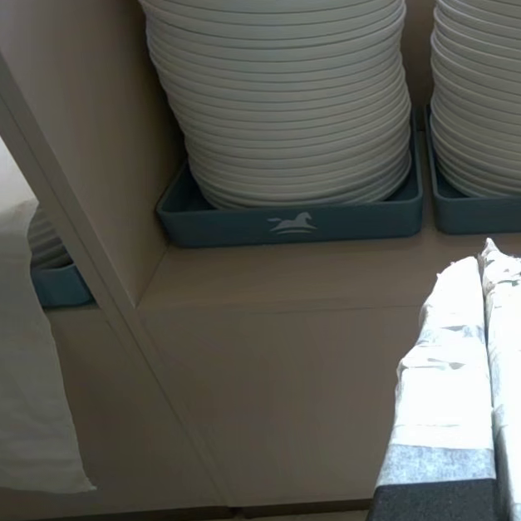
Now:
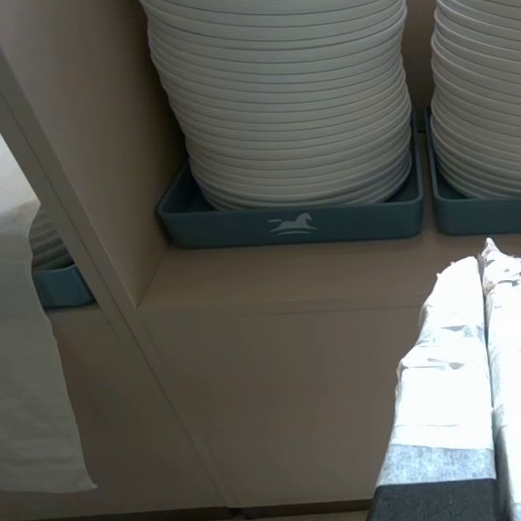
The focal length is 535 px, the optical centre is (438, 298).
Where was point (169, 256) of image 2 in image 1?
[168, 255]
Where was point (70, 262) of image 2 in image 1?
[69, 262]
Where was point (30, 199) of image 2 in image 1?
[28, 198]
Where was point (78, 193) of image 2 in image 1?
[77, 192]
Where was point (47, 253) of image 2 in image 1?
[46, 252]
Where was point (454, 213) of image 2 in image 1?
[454, 213]
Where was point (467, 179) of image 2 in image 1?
[467, 178]
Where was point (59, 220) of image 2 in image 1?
[58, 219]
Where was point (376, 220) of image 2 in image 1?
[375, 219]
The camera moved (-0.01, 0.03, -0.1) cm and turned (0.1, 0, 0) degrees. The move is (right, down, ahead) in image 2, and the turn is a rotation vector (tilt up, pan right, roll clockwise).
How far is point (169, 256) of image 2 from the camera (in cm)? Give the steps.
Same point in image 1: (168, 255)
Lens distortion: small
Corrected for the turn = (168, 255) rotated by (-0.1, 0, 0) degrees = (168, 256)
Parallax in x = 168 - 169 = -1 px, too small to triangulate
Depth ≈ 51.4 cm
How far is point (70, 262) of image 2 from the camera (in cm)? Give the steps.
Same point in image 1: (69, 262)
Lens distortion: too large to triangulate
Depth ≈ 46.1 cm
